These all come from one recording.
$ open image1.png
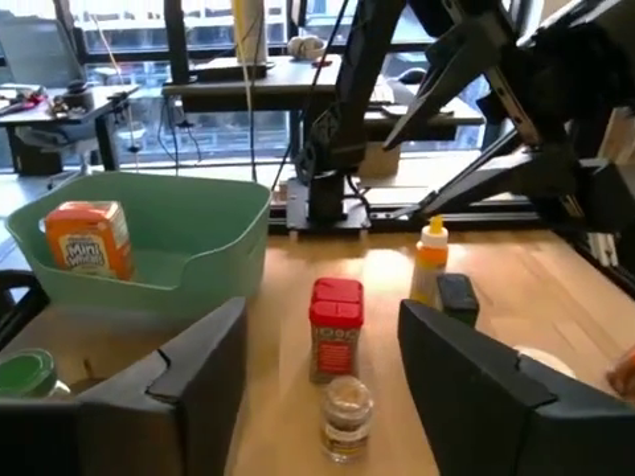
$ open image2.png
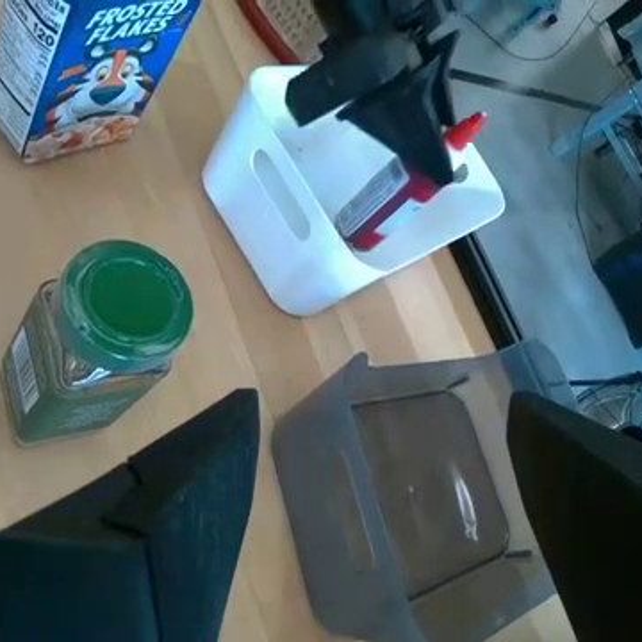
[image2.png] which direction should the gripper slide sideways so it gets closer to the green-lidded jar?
left

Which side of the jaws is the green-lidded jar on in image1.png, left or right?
left

